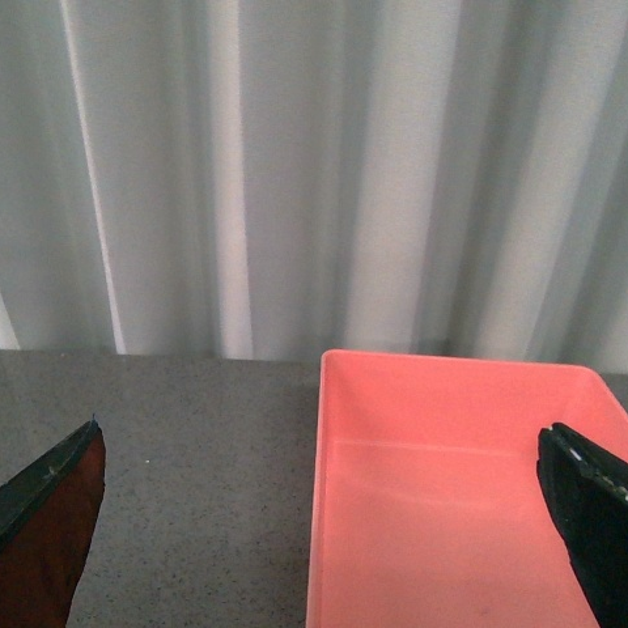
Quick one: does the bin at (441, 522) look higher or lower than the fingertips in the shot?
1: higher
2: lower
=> 2
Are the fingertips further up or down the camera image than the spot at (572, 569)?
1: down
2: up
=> 2
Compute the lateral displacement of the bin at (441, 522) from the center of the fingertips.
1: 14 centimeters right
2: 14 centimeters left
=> 1
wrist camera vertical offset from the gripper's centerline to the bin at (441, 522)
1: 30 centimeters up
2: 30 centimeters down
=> 2
